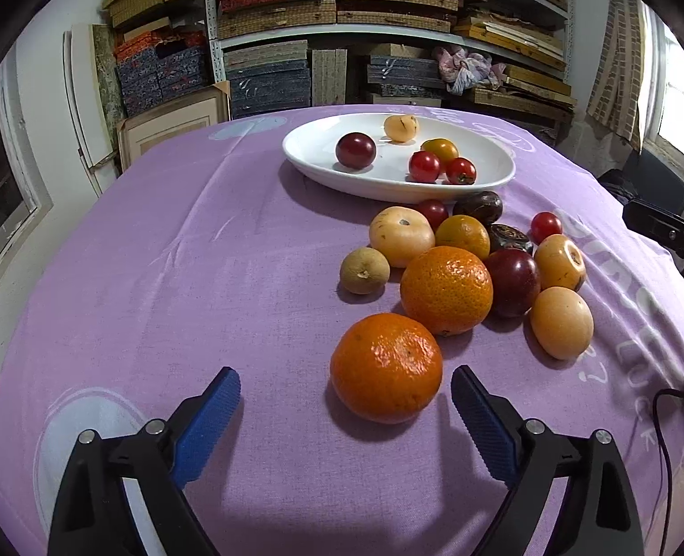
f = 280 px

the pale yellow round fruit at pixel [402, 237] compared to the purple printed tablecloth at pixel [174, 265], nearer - the pale yellow round fruit
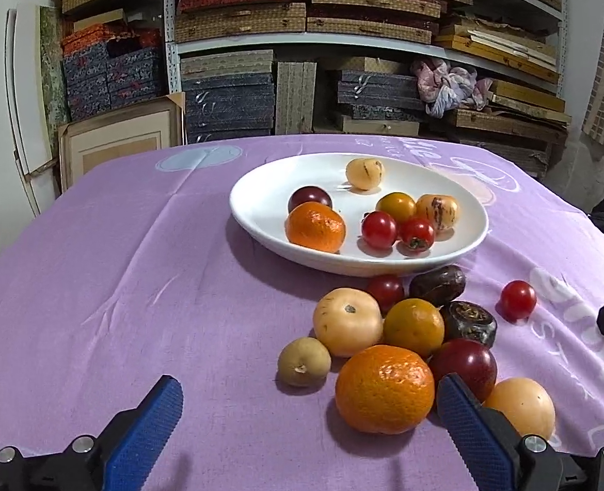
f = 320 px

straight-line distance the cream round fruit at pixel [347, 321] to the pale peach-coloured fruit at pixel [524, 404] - 11.1 centimetres
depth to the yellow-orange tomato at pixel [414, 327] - 16.6 centimetres
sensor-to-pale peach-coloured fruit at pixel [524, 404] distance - 11.9 centimetres
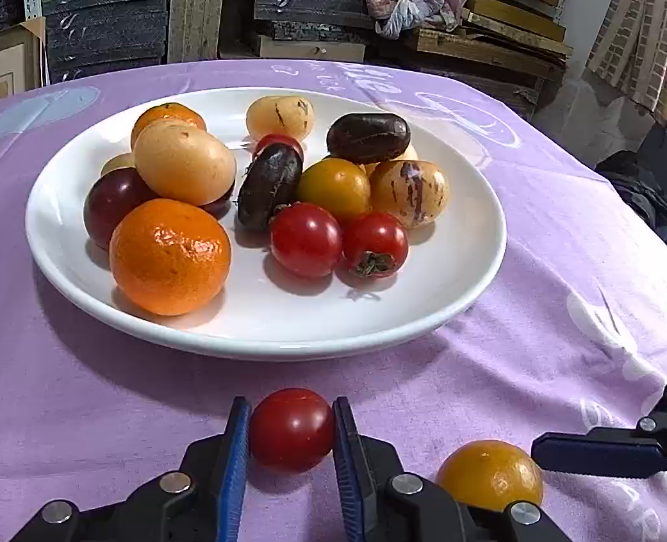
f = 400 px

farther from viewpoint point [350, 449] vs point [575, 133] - point [575, 133]
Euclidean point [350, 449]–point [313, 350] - 3.2 centimetres
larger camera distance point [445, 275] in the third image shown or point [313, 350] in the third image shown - point [445, 275] in the third image shown
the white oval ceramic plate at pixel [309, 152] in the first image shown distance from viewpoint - 30.1 centimetres
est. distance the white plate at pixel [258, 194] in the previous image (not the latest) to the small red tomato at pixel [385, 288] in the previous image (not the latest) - 19.0 centimetres
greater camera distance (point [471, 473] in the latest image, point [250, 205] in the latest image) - point [250, 205] in the latest image
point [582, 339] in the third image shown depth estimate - 18.8 centimetres
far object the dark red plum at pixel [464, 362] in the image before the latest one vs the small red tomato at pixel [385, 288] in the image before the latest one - the small red tomato
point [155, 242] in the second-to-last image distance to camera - 31.0 centimetres
